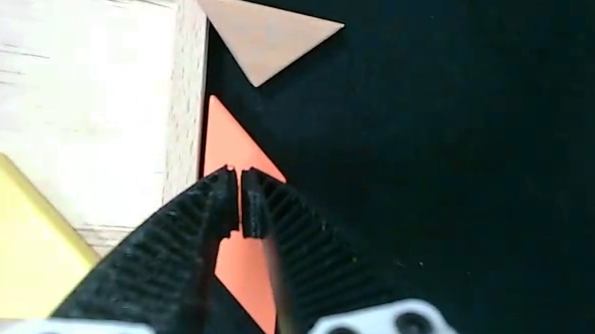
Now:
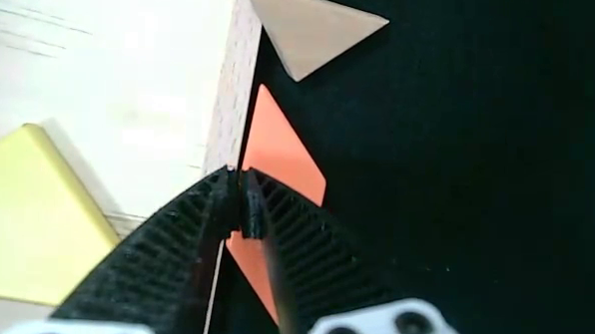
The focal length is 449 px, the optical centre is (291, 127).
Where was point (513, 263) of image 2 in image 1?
[477, 252]
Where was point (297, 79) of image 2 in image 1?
[255, 84]
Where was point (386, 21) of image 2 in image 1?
[341, 25]
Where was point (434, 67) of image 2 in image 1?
[390, 67]
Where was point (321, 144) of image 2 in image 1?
[285, 148]
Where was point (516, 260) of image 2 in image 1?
[480, 249]
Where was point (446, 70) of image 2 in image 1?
[402, 70]
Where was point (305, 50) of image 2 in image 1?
[264, 59]
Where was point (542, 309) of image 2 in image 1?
[508, 295]
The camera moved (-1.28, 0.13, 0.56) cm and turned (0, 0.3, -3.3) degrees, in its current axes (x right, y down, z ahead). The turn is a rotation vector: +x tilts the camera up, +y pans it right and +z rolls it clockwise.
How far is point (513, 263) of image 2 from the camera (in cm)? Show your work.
Match in image 1: (477, 252)
Lens distortion: small
With the camera's turn undone = (477, 252) rotated by (0, -0.3, 3.3) degrees = (467, 262)
Shift in x = 467 - 513 = -46 px
Pixels from centre = 467 - 291 = 176 px
Depth = (focal length * move right - pixels from centre * move ahead) / shift = (449 * (-1.28) - 176 * 0.56) / (-46) = (-574.72 - 98.56) / (-46) = -673.28 / (-46) = 14.6 cm
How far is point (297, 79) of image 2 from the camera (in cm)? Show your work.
Match in image 1: (255, 84)
Lens distortion: small
With the camera's turn undone = (255, 84) rotated by (0, -0.3, 3.3) degrees = (255, 82)
Shift in x = 255 - 297 = -42 px
Pixels from centre = 255 - 291 = -36 px
Depth = (focal length * move right - pixels from centre * move ahead) / shift = (449 * (-1.28) - (-36) * 0.56) / (-42) = (-574.72 - (-20.16)) / (-42) = -554.56 / (-42) = 13.2 cm
